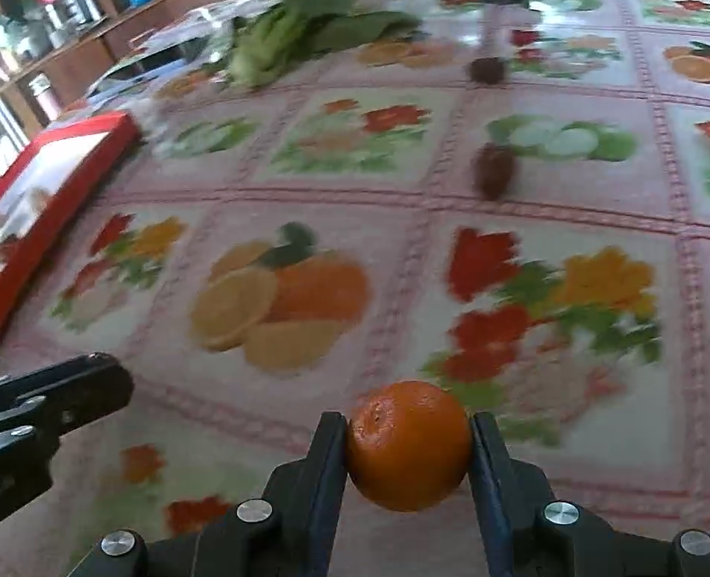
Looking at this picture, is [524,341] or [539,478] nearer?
[539,478]

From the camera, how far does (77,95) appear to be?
141.9cm

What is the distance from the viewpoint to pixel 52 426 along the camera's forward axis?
0.121 metres

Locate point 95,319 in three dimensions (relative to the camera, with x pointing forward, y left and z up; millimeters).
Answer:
(232, 149, -16)

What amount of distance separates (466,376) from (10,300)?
301 mm

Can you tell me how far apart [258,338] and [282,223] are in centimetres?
6.7

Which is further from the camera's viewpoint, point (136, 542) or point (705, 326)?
point (705, 326)

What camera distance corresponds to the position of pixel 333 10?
38.6 centimetres

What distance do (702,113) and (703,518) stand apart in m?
0.235

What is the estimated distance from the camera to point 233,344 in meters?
0.194

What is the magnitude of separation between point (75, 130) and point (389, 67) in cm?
31.9

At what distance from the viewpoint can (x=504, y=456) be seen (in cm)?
8.8

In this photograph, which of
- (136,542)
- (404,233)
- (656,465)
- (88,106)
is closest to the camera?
(136,542)

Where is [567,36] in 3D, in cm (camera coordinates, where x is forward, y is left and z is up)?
(29.9, -16.4, 20.5)

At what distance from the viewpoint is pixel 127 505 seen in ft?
0.519

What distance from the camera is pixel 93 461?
0.574 ft

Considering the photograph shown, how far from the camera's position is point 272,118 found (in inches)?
12.12

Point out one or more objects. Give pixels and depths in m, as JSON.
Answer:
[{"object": "round orange tangerine", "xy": [409, 445], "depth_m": 0.097}]
